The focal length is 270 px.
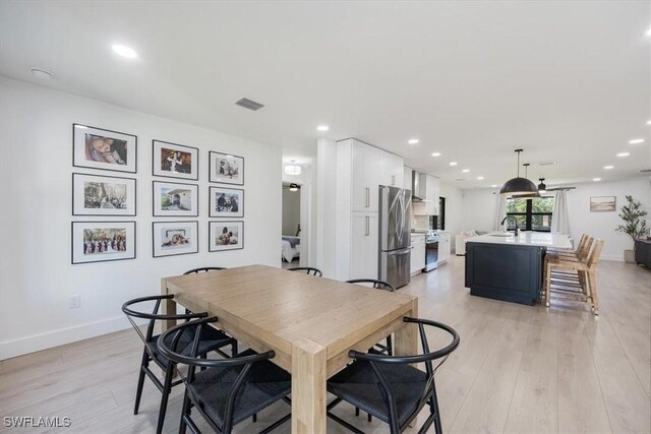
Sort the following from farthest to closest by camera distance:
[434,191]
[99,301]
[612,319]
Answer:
[434,191], [612,319], [99,301]

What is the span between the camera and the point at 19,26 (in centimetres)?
169

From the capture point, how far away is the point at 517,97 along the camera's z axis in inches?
100

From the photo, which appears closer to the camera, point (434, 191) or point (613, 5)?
point (613, 5)

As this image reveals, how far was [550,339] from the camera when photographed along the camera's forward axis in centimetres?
278

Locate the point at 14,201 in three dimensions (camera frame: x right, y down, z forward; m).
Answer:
(-2.69, -0.13, 2.38)

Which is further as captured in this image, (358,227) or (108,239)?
(358,227)

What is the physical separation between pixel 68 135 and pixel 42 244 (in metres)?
1.04

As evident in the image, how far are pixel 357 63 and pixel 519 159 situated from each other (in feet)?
14.9

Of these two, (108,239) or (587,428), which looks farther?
(108,239)

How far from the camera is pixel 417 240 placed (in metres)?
5.90

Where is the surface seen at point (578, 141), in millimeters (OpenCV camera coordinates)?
(3668, -1092, 3984)

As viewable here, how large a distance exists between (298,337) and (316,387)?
190mm

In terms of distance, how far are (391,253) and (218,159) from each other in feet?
10.0

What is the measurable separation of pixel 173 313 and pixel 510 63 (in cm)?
313

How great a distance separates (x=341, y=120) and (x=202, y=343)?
2.63m

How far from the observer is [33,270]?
97.1 inches

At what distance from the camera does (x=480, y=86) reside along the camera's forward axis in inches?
93.2

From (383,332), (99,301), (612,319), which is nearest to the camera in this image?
(383,332)

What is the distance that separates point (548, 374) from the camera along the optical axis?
7.10ft

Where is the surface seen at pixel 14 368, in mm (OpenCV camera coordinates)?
(-2505, 1222, 2213)

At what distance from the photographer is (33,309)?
2.48m

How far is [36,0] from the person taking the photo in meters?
1.48
